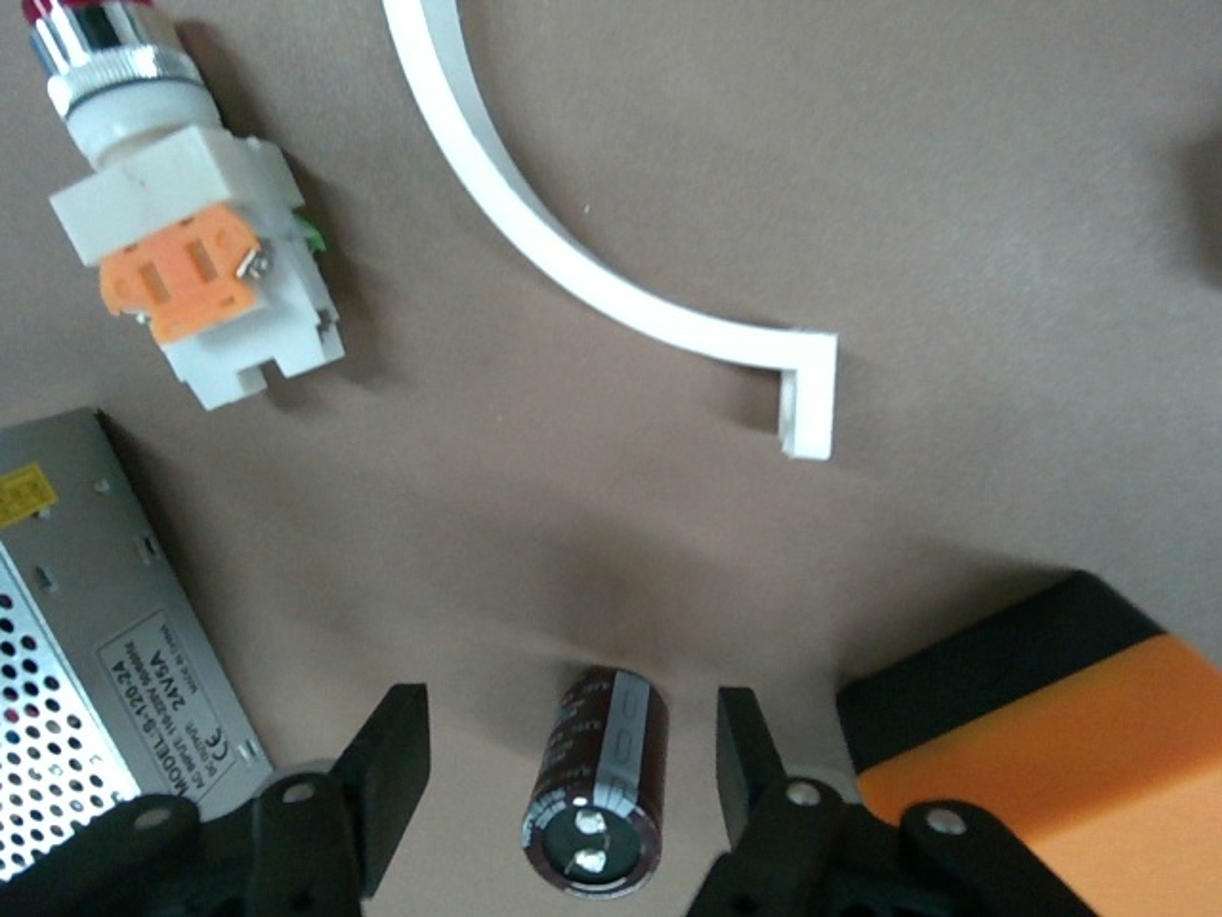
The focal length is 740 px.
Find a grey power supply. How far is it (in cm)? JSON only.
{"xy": [96, 629], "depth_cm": 17.2}
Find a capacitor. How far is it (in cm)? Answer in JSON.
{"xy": [596, 784], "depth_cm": 15.4}
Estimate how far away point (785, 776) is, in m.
0.120
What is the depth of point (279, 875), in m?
0.087
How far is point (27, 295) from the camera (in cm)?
18.3
